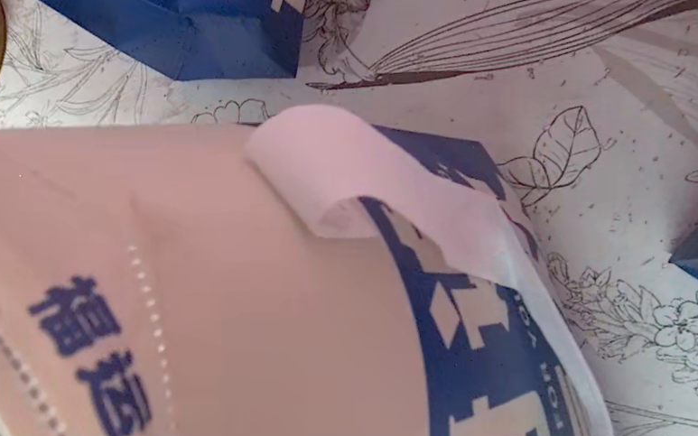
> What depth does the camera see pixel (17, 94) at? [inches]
I'd estimate 19.7 in.
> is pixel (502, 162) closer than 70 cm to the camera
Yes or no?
Yes
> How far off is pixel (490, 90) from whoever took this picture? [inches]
About 15.1 in.
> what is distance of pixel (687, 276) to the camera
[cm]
Roughly 35.0 cm from the viewpoint.
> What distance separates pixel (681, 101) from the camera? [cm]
Around 35.9 cm.
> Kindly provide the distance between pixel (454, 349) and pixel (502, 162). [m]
Close to 0.208 m.
